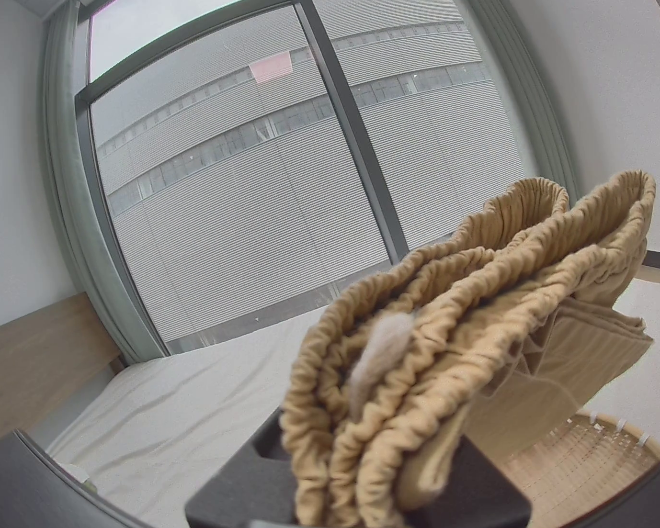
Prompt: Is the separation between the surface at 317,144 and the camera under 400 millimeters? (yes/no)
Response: No.

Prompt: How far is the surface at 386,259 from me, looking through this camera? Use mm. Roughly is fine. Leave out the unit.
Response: 1202

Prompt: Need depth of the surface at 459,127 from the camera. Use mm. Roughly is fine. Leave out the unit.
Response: 968

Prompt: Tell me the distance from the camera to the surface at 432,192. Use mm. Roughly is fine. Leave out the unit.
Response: 1043

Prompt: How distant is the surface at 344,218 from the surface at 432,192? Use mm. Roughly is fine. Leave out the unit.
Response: 432

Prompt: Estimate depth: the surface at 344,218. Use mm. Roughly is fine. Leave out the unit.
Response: 1146

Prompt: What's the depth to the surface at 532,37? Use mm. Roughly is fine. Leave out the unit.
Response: 676

